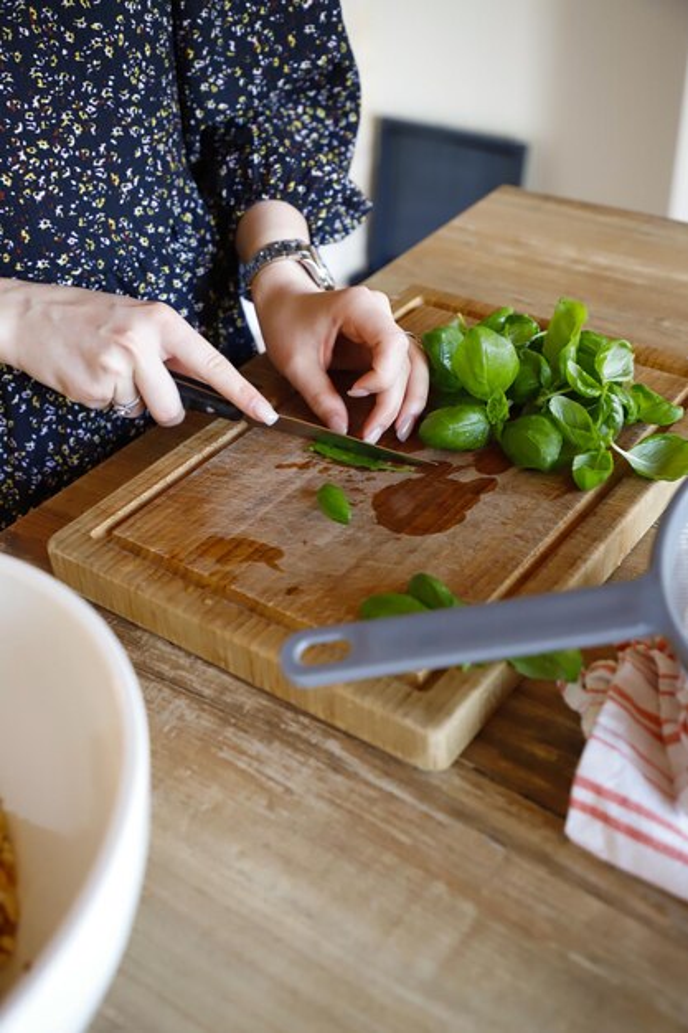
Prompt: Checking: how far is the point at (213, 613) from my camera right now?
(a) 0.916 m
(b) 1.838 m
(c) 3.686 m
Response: a

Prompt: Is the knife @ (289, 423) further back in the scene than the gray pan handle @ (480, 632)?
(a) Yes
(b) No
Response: a

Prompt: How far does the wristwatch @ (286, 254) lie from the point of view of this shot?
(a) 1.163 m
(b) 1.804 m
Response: a

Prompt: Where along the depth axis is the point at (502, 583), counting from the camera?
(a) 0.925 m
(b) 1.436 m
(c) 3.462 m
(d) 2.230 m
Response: a

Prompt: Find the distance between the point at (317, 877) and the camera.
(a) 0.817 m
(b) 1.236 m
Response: a

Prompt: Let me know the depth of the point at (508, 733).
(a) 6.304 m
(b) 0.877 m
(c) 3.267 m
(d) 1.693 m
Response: b

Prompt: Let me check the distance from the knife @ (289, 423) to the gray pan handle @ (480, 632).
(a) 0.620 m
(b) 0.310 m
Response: b

